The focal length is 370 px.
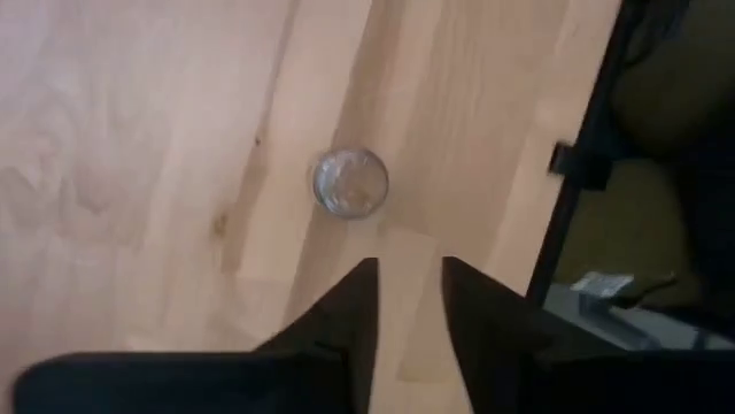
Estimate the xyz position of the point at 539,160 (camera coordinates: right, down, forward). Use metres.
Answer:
(0.131, -0.039, 0.287)

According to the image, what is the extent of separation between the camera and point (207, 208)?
0.23m

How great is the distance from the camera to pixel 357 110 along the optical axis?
0.804 feet

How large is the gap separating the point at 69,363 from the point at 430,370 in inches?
11.37

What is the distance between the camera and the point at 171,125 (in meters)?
0.22

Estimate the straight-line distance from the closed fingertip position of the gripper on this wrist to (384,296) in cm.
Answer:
16.7

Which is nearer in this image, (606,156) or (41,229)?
(41,229)

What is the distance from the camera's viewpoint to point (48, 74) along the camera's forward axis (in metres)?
0.20

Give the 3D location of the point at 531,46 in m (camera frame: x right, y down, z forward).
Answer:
(0.118, -0.120, 0.271)

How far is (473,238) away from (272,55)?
0.619 ft

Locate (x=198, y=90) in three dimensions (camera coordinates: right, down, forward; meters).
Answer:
(-0.102, -0.071, 0.219)

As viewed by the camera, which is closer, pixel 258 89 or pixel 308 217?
pixel 258 89

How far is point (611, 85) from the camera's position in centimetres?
28.9

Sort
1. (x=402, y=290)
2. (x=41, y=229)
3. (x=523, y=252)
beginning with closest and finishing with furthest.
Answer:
1. (x=41, y=229)
2. (x=402, y=290)
3. (x=523, y=252)

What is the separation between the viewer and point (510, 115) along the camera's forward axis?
275 millimetres

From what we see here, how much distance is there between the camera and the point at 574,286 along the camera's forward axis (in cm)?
31.6

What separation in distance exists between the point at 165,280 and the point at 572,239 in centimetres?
30.5

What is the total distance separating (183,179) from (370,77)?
0.13m

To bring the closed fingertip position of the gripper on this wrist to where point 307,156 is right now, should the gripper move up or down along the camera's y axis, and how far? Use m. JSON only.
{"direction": "up", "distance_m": 0.054}

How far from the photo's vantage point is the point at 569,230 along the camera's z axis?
1.004 feet

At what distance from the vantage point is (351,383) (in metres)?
0.06

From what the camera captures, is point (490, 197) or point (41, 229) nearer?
point (41, 229)

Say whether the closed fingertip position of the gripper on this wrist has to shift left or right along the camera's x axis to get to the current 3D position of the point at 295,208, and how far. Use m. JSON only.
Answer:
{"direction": "left", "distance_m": 0.059}

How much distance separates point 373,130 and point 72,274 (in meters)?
0.20

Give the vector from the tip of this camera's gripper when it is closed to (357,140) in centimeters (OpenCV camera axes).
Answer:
(-1.9, -6.5, 13.9)

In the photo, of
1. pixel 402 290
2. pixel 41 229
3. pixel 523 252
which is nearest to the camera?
pixel 41 229

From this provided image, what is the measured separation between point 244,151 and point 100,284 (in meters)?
0.12
